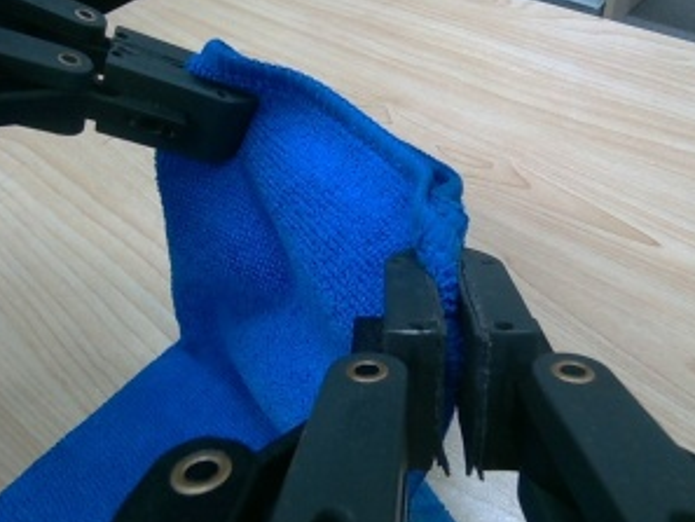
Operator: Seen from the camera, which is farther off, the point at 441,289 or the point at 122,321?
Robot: That would be the point at 122,321.
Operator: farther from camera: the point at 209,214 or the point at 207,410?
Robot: The point at 207,410 is further.
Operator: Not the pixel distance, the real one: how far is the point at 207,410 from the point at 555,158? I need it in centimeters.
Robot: approx 22.5 cm
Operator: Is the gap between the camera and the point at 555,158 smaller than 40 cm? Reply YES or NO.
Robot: YES
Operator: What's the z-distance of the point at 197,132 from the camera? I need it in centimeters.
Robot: 13.6 cm from the camera.
